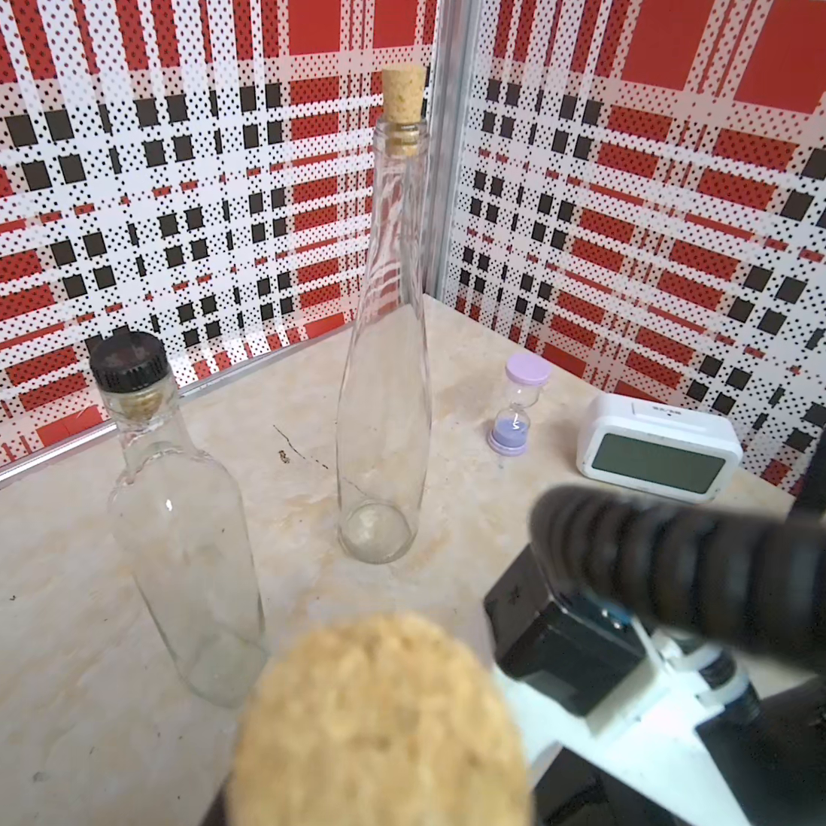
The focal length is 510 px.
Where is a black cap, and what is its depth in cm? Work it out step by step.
Pixel: (129, 359)
Opposite edges: (92, 373), (163, 345)
Span in the image = sqrt((163 - 92)^2 + (373 - 345)^2) = 76 px
Physical span: about 2.9 cm
Depth = focal length * physical span / span in the image = 510 * 2.9 / 76 = 19.5 cm
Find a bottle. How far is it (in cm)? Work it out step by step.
Pixel: (179, 521)
Opposite edges: (119, 543), (238, 491)
Span in the image = sqrt((238 - 119)^2 + (543 - 491)^2) = 130 px
Physical span: about 6.4 cm
Depth = focal length * physical span / span in the image = 510 * 6.4 / 130 = 25.1 cm
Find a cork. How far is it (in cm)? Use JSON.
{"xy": [405, 77], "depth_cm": 24.4}
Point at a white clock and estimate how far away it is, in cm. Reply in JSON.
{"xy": [651, 446], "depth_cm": 48.9}
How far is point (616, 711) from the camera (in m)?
0.128
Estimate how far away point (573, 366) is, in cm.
72.5
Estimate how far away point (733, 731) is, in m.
0.161
